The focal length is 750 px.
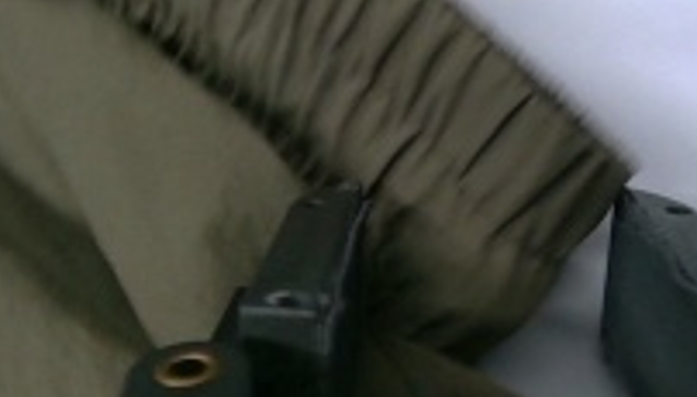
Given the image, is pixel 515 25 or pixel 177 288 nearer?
pixel 177 288

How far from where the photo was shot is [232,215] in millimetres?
111

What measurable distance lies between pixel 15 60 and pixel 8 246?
0.037 meters

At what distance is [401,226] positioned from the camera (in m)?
0.108

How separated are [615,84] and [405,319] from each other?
0.057 metres

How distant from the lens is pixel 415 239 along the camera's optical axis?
107mm

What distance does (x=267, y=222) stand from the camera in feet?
0.358

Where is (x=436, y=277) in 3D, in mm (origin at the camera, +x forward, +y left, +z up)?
(105, -13, -11)

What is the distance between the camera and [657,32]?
12.7 cm

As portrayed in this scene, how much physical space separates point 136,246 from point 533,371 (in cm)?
6.2

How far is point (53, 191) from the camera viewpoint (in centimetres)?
14.1

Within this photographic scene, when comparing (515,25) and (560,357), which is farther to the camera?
(515,25)

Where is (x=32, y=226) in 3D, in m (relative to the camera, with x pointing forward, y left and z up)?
(0.132, 0.053, -0.005)

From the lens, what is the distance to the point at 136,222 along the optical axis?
0.381 ft

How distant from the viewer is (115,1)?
0.466ft

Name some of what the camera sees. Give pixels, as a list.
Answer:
- gathered waistband (343, 67)
